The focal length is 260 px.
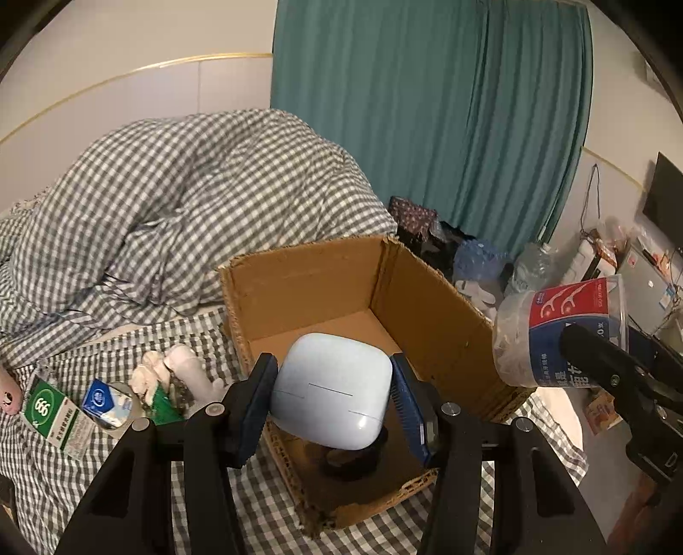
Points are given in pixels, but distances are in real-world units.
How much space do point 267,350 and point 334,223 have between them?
0.251m

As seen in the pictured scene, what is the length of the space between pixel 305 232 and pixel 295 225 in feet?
0.076

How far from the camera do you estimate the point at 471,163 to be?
5.711 ft

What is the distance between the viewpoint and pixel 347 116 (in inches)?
48.82

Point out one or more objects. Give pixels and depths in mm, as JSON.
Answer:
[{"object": "box", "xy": [340, 487], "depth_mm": 231}, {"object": "curtain", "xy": [427, 107], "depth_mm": 1381}]

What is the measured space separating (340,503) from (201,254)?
37.7 centimetres

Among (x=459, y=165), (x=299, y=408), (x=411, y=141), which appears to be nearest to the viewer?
(x=299, y=408)

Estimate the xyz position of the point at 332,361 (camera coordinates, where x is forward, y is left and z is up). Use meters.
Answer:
(0.106, -0.001, -0.029)

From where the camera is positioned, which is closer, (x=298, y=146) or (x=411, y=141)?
(x=298, y=146)

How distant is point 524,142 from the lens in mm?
1287

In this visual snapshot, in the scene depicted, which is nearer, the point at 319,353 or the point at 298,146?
the point at 319,353

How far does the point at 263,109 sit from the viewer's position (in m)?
0.444

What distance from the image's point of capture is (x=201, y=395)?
11.17 inches

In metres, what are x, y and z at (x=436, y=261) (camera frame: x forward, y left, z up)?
(1.643, -0.694, 0.201)

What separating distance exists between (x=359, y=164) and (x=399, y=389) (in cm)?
165.0

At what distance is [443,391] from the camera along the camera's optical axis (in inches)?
11.98

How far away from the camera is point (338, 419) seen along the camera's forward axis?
3.64 inches

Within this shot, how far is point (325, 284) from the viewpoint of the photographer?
360 millimetres
